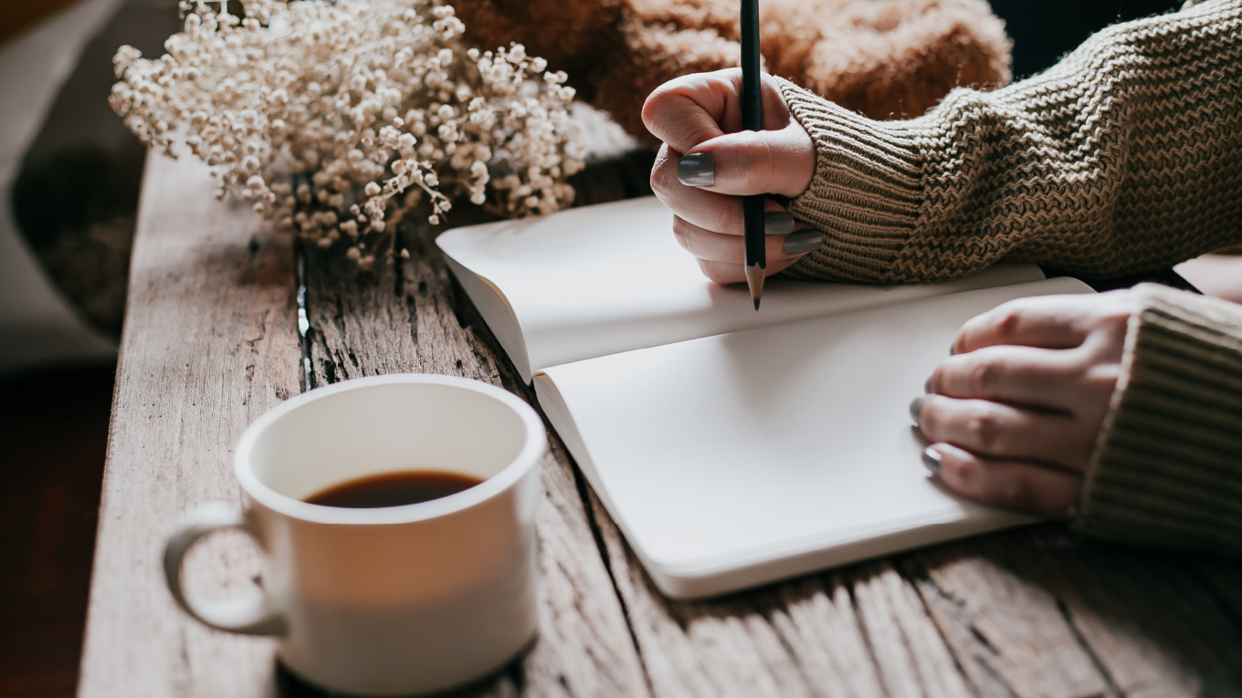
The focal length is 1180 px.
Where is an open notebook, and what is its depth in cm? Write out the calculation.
Pixel: (731, 392)
Endpoints: (442, 248), (1024, 516)
Span in the image = √((1024 − 442)² + (516 − 248)²) = 641 px
Actual span ≈ 23.2 cm
Depth = focal length × actual span ÷ span in the image = 1180 × 23.2 ÷ 641 = 42.7 cm
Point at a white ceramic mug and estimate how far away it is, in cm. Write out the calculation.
Pixel: (384, 557)
Endpoints: (194, 616), (537, 467)
Span in the image = √((537 − 194)² + (616 − 467)²) = 374 px
Actual span ≈ 10.3 cm
Depth = focal length × actual span ÷ span in the image = 1180 × 10.3 ÷ 374 = 32.5 cm
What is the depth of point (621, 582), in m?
0.37
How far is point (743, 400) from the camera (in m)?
0.42
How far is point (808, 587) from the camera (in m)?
0.36
